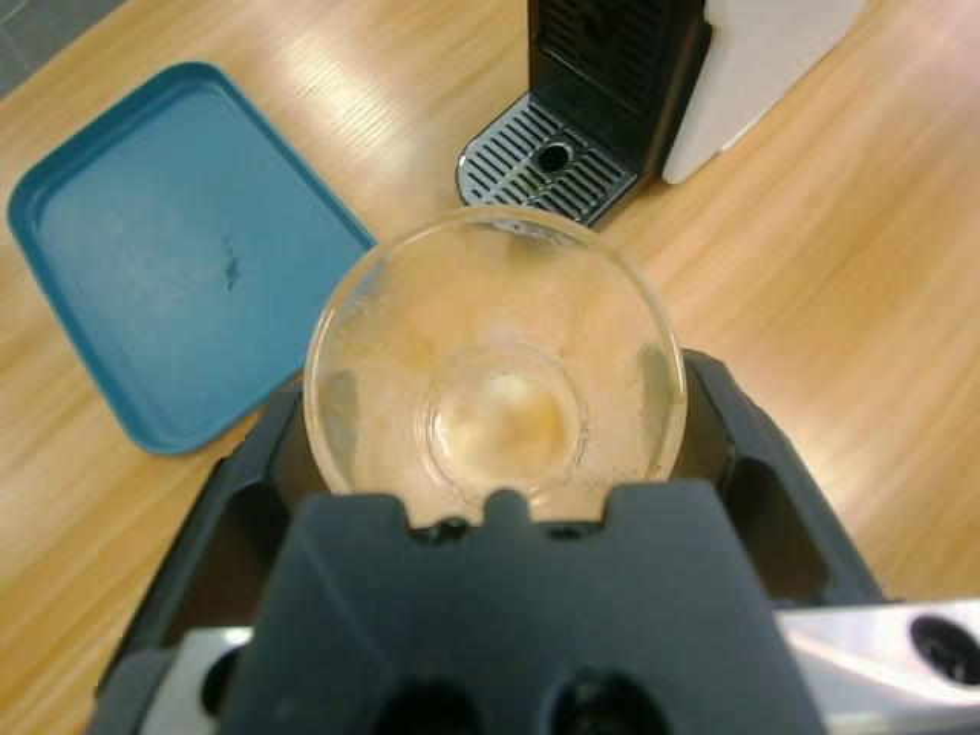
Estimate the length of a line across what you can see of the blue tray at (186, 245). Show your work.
Actual span: about 17.1 cm
Opposite edges: (71, 342), (303, 164)
Apparent span = sqrt((303 - 71)^2 + (342 - 164)^2) = 292 px
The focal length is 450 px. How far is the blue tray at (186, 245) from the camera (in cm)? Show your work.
Distance = focal length * actual span / apparent span = 450 * 17.1 / 292 = 26.4 cm
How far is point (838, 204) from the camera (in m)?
0.259
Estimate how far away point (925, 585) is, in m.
0.211
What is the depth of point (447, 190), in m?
0.278
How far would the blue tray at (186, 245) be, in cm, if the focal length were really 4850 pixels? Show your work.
Distance = focal length * actual span / apparent span = 4850 * 17.1 / 292 = 284.0 cm
